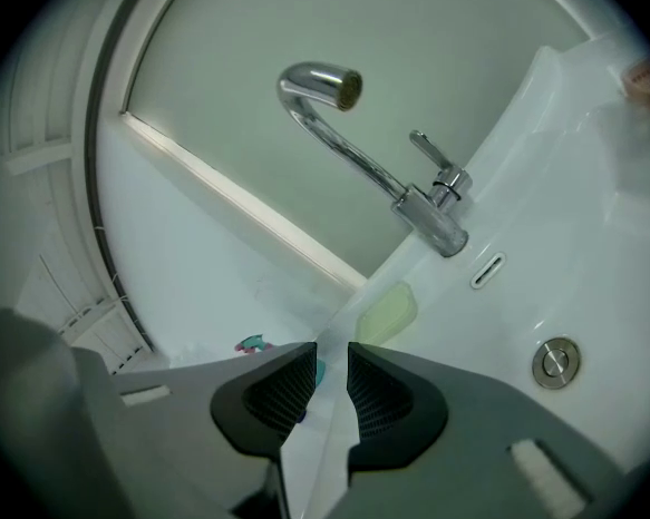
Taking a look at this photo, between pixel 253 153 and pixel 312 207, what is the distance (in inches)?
9.84

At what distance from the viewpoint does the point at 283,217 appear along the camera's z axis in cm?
49.8

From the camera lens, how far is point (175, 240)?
1.523 feet

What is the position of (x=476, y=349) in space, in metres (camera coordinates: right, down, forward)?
(0.136, 0.080, 0.107)

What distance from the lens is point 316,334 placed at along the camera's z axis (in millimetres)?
395

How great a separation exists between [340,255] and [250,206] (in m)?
0.313

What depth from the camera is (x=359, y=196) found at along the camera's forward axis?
16.31 inches

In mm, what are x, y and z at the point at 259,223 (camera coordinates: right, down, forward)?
(-185, -102, 453)

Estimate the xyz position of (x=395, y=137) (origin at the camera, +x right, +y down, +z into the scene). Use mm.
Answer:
(163, -291, 330)

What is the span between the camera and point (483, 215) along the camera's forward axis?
169mm

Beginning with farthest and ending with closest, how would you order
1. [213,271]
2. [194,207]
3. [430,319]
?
[213,271]
[194,207]
[430,319]

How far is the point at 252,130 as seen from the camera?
0.407m

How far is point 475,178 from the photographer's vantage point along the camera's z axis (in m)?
0.180

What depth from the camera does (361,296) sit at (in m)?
0.313

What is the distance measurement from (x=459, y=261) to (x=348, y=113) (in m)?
0.408

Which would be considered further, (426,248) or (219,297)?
(219,297)

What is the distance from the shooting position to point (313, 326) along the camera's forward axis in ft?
1.412

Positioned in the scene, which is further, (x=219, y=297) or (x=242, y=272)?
(x=219, y=297)

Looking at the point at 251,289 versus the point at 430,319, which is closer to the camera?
the point at 430,319

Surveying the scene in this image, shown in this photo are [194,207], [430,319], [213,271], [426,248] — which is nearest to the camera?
[430,319]

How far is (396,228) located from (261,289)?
1.280 feet

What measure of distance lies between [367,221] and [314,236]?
159 mm

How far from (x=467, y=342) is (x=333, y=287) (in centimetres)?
32.3
